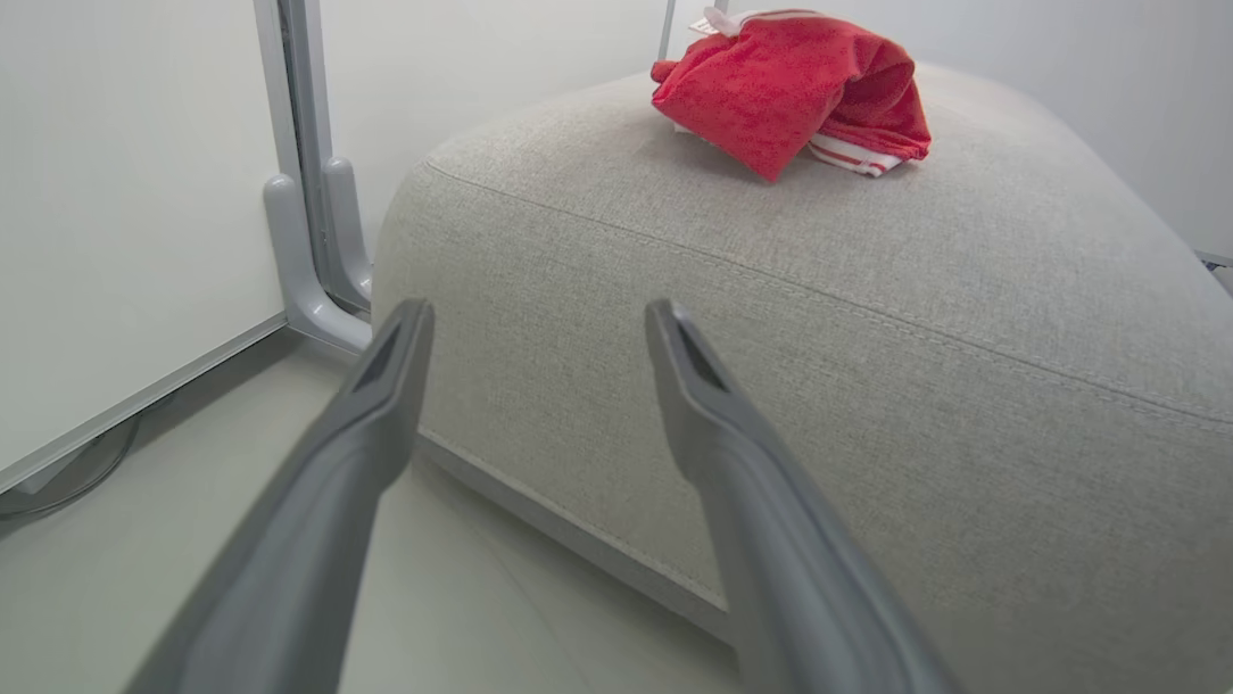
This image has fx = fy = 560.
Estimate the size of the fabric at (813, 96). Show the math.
True size ~ 16.1 cm
Edge pixels: (656, 91), (921, 101)
Size in the image = sqrt((921 - 656)**2 + (101 - 91)**2) = 265 px
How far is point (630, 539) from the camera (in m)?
0.372
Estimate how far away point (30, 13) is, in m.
0.366
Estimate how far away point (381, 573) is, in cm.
47.2
